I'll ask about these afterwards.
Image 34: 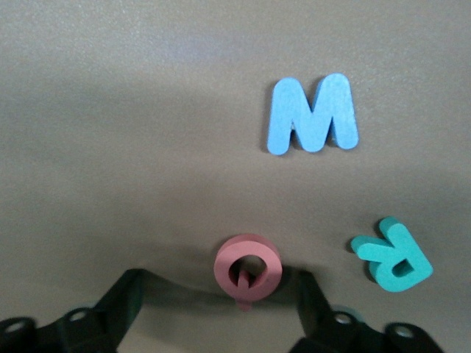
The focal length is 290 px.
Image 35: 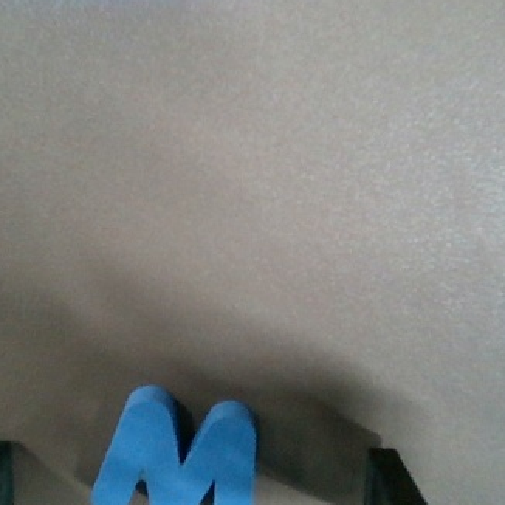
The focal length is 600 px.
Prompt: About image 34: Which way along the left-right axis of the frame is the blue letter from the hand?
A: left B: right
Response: B

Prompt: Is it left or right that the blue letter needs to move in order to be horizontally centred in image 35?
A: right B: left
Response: A

